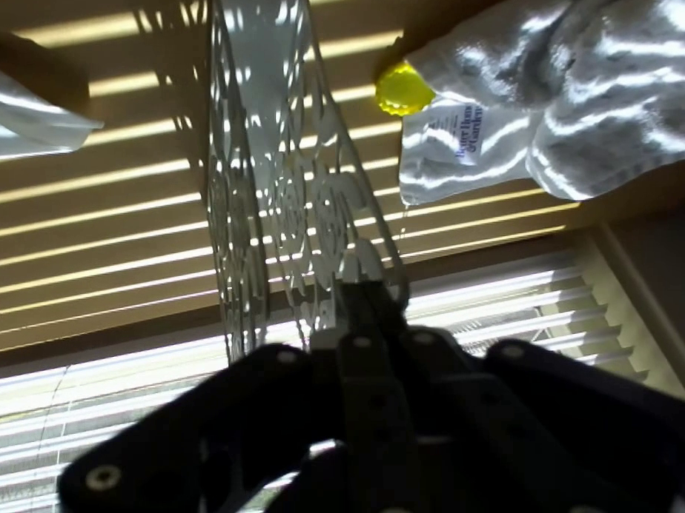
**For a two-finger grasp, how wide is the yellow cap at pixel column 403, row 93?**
About 2.6 cm.

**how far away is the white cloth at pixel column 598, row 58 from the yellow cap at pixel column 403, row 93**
Somewhere around 9.0 cm.

